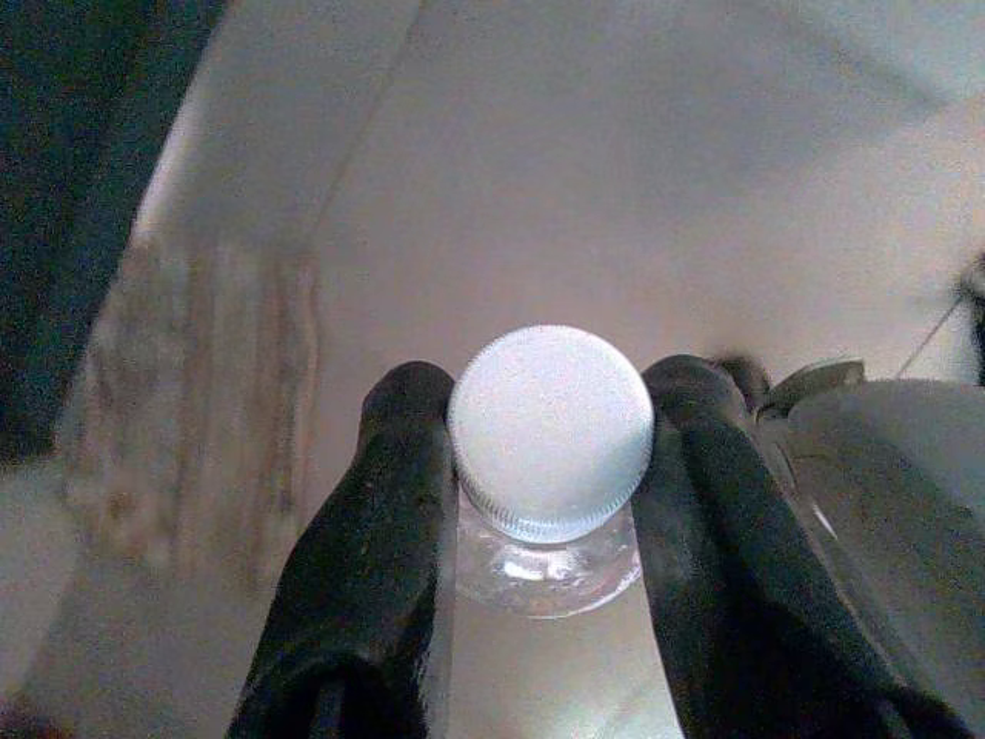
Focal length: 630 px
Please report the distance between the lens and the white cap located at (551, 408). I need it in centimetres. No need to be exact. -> 8
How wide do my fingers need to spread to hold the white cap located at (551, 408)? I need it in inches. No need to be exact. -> 1
